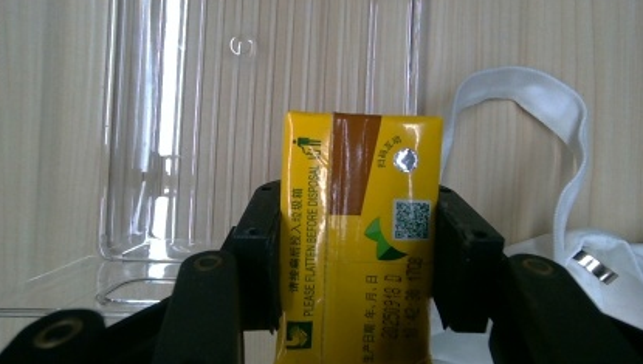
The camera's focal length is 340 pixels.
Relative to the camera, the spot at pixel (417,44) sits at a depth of 0.209 m.
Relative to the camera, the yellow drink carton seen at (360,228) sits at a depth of 0.081 m.
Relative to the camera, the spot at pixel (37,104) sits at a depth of 0.188 m.
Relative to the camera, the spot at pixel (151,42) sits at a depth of 0.194 m.
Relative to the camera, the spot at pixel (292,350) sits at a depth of 0.080 m.
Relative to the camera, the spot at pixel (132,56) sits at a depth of 0.192 m.
